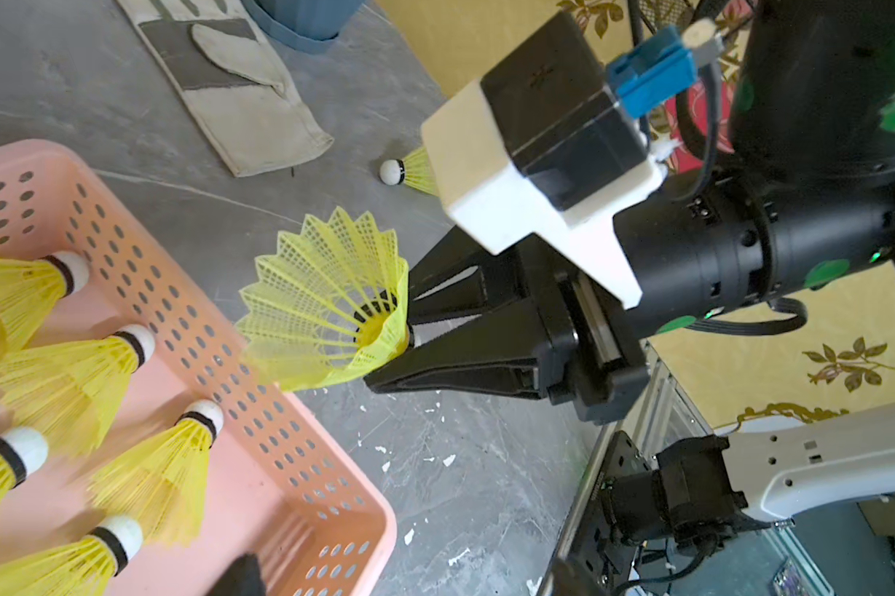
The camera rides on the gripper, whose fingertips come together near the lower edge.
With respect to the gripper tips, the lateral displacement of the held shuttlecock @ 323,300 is twenty-nine millimetres left.
